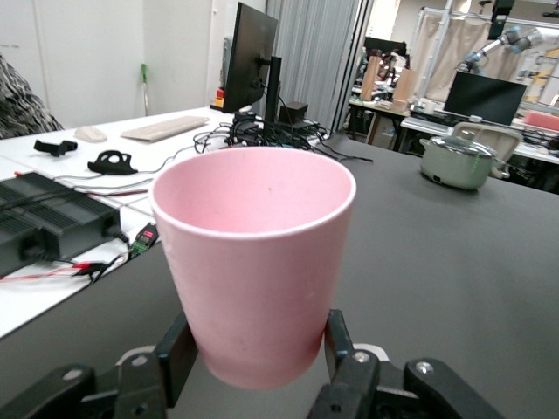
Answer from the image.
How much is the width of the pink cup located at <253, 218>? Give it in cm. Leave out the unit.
5.8
